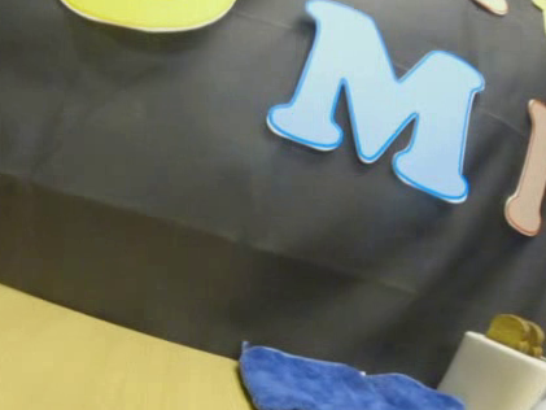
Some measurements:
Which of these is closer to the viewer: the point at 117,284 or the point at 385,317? the point at 117,284
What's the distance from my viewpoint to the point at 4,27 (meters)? roughly 0.556 m
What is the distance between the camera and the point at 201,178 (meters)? roughly 0.629 m
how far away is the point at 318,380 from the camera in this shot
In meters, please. roughly 0.553 m
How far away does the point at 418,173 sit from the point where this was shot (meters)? roughly 0.722 m
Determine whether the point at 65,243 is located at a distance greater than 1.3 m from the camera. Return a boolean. false
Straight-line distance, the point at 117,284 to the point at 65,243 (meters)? roughly 0.110 m
